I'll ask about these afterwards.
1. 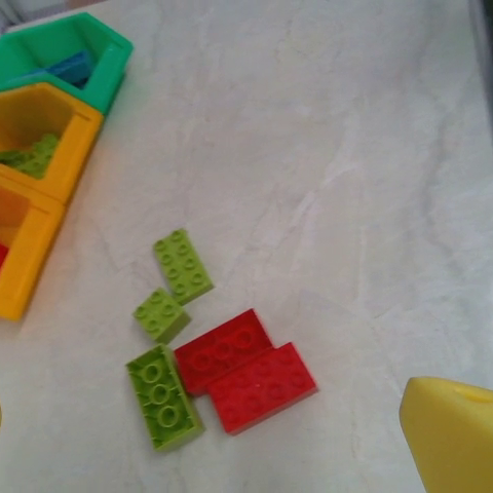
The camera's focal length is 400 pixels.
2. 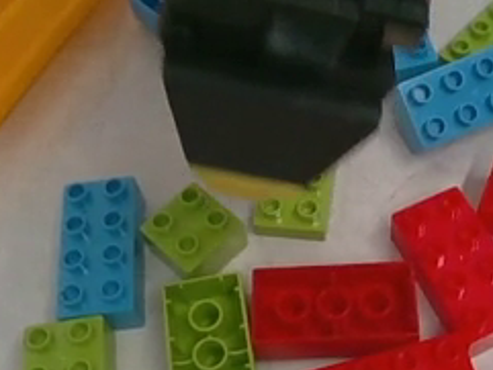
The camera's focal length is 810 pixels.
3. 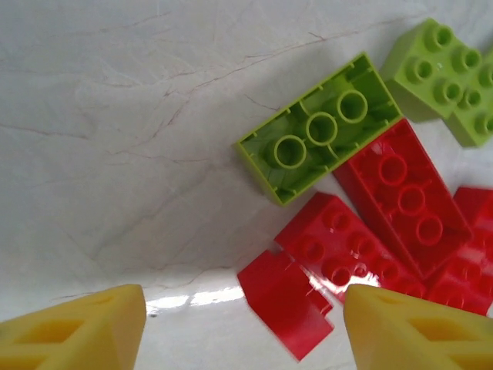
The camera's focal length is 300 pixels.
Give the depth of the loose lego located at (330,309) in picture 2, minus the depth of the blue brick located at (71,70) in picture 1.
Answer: -0.169 m
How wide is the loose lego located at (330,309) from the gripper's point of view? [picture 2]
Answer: 0.036 m
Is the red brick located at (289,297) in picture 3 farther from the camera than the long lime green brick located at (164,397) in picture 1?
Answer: nope
